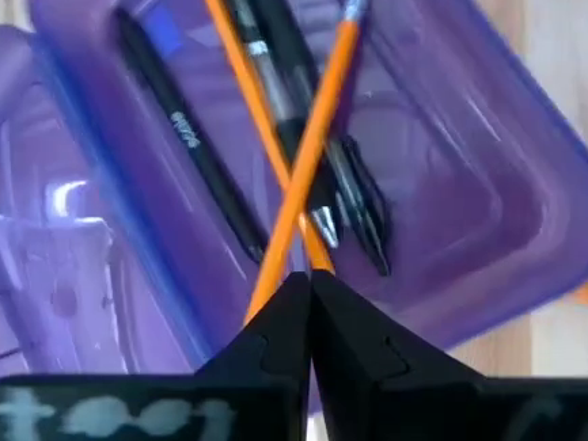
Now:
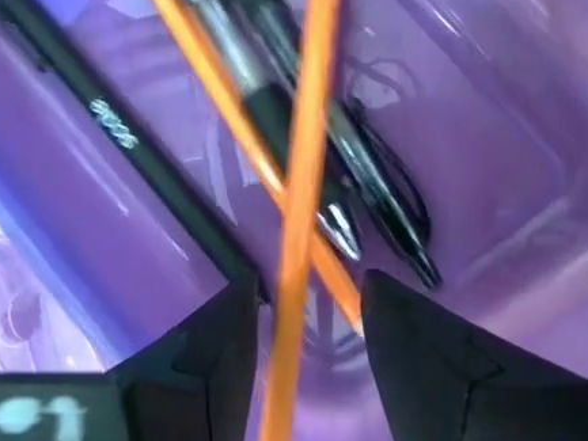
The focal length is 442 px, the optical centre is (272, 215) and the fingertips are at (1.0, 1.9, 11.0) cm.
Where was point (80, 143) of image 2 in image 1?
[160, 140]
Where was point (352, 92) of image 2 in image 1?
[349, 133]
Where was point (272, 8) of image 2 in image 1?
[304, 70]
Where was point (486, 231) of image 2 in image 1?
[432, 239]
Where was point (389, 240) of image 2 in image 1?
[359, 236]
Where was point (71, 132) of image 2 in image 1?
[157, 134]
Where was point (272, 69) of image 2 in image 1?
[298, 110]
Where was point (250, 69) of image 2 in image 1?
[284, 107]
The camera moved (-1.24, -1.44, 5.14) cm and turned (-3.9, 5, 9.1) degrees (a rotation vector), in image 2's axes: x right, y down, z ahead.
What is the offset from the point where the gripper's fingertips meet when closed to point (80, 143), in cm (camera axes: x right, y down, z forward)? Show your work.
Same point in image 1: (160, 140)
Lens distortion: small
With the camera's turn undone = (160, 140) rotated by (3.9, -5, -9.1) degrees = (103, 129)
Parallax in x = 103 - 80 = 23 px
Pixels from centre = 103 - 272 = -169 px
Depth = (focal length * move right - pixels from centre * move ahead) / parallax = (442 * (-1.24) - (-169) * 5.14) / 23 = (-548.08 - (-868.66)) / 23 = 320.58 / 23 = 13.9 cm
Right of the camera = (x - centre x) * depth / focal length = (80 - 272) * 13.9 / 442 = -6.0 cm
Down from the camera = (y - centre y) * depth / focal length = (143 - 215) * 13.9 / 442 = -2.3 cm
Offset = (right, down, depth) - fingertips = (-6.0, -2.3, 13.9) - (1.0, 1.9, 11.0) = (-7.0, -4.2, 2.9) cm
Is that point where the fingertips would close? no
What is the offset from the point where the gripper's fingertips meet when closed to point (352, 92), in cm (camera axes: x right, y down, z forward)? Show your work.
Same point in image 1: (349, 133)
Lens distortion: small
With the camera's turn undone = (349, 133) rotated by (3.9, -5, -9.1) degrees = (294, 94)
Parallax in x = 294 - 352 = -58 px
Pixels from centre = 294 - 272 = 22 px
Depth = (focal length * move right - pixels from centre * move ahead) / parallax = (442 * (-1.24) - 22 * 5.14) / (-58) = (-548.08 - 113.08) / (-58) = -661.16 / (-58) = 11.4 cm
Right of the camera = (x - centre x) * depth / focal length = (352 - 272) * 11.4 / 442 = 2.1 cm
Down from the camera = (y - centre y) * depth / focal length = (92 - 215) * 11.4 / 442 = -3.2 cm
Offset = (right, down, depth) - fingertips = (2.1, -3.2, 11.4) - (1.0, 1.9, 11.0) = (1.1, -5.1, 0.4) cm
Is that point where the fingertips would close? no
